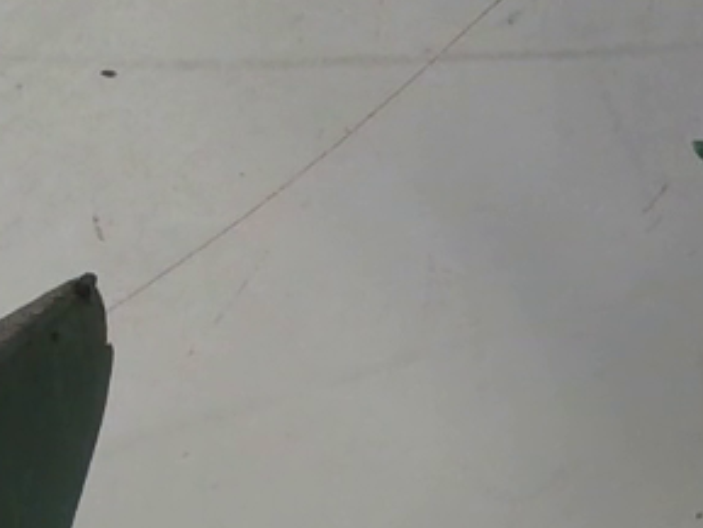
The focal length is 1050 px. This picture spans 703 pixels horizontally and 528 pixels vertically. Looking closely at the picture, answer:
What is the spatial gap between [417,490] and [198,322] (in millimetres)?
72

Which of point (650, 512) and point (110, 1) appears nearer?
point (110, 1)

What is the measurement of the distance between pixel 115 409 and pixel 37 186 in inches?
2.34

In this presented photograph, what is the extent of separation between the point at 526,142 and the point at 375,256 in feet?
0.163

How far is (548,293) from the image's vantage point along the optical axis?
277 mm

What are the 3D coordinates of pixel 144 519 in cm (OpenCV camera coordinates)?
(-5.2, 6.4, 27.6)

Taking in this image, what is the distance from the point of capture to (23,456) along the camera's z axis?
0.392 feet

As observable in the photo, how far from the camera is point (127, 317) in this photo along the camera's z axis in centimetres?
27.0

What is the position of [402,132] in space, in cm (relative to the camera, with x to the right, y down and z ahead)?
(1.4, -3.4, 27.0)

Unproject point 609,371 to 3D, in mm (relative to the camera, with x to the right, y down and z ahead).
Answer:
(69, 28, 280)

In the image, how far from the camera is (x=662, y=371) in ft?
0.920

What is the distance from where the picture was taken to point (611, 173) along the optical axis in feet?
0.902

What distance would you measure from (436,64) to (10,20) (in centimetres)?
10.7

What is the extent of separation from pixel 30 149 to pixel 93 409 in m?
0.136

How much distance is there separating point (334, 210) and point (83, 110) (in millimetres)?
67

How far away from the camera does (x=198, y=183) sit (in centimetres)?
26.8

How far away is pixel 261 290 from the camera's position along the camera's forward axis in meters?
0.272

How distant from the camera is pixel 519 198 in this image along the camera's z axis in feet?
0.899

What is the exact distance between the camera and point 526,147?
27.3 cm
